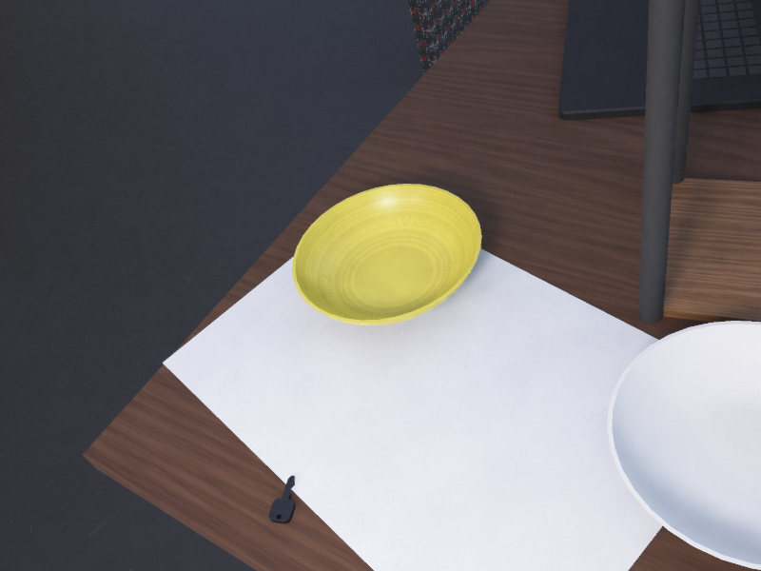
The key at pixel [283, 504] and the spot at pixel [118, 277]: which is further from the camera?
The spot at pixel [118, 277]
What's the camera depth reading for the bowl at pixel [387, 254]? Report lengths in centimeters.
72.4 cm
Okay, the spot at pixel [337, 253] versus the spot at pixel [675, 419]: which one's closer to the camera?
The spot at pixel [675, 419]
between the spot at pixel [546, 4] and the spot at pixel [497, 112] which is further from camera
The spot at pixel [546, 4]
